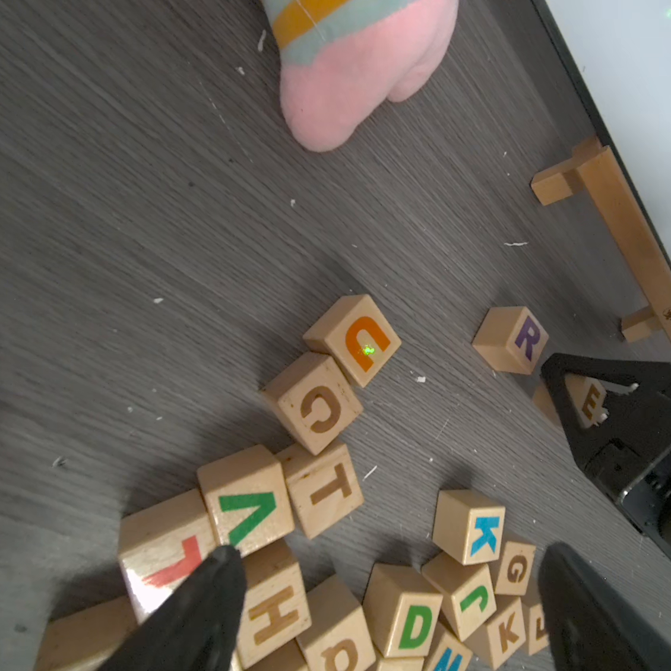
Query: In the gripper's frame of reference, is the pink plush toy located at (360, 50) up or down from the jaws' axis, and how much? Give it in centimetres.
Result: up by 11.2 cm
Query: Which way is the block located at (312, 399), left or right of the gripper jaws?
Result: left
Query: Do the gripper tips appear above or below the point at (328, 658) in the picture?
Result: above
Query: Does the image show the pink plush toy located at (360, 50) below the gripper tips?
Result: no
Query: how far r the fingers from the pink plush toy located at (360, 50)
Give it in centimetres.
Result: 15.8 cm
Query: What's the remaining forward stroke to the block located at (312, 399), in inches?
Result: 3.0 in
